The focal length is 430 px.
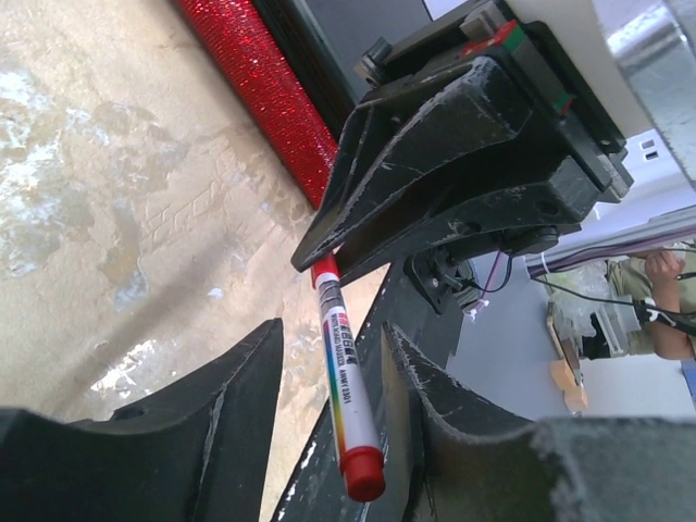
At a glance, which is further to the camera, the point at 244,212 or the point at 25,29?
the point at 244,212

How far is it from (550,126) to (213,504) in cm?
12.9

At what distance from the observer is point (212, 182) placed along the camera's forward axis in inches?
10.13

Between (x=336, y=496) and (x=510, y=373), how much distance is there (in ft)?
1.218

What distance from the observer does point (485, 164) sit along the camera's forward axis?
150 millimetres

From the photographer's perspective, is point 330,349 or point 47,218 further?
point 47,218

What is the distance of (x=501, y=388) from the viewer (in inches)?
20.89

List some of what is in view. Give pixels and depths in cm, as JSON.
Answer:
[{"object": "marker", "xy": [343, 397], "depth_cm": 11.0}]

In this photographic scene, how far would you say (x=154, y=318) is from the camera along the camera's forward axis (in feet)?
0.678

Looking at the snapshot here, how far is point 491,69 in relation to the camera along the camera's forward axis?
0.370 ft

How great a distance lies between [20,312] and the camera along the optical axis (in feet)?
0.538

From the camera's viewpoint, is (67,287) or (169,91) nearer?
(67,287)

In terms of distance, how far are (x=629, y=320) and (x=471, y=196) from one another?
4.320ft

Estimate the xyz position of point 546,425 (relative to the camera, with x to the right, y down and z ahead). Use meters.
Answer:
(0.015, 0.013, 0.034)

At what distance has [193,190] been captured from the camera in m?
0.245

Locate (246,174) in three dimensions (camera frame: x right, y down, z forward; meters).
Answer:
(-0.073, -0.060, 0.282)

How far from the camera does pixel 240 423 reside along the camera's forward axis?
0.095 m

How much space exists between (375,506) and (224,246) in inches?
8.00
